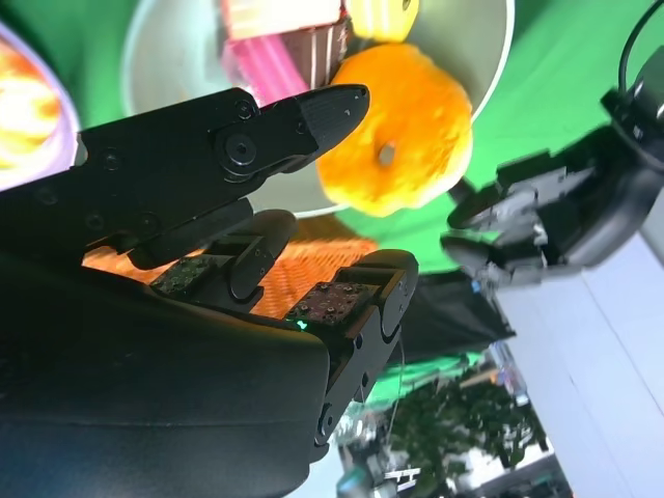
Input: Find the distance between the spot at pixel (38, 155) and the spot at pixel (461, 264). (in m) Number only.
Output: 0.311
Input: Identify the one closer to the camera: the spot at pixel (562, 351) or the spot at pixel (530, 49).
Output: spot at pixel (530, 49)
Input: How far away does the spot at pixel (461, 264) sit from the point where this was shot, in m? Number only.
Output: 0.310
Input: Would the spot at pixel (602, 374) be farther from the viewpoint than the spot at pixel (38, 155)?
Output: Yep
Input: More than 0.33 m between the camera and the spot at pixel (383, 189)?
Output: Nope
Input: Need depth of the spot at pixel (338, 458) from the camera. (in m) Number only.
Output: 1.769
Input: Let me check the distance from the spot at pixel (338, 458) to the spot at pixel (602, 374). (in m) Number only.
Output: 1.386
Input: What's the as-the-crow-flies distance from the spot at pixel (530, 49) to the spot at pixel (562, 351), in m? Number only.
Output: 2.287
